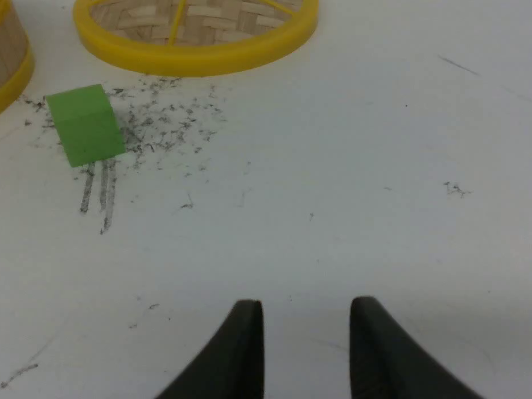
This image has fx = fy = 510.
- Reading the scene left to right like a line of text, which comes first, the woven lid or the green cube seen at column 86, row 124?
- the green cube
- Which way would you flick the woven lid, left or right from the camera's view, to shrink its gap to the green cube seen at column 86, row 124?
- left
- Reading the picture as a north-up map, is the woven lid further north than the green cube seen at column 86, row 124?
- yes
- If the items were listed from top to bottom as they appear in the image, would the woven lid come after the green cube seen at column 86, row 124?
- no
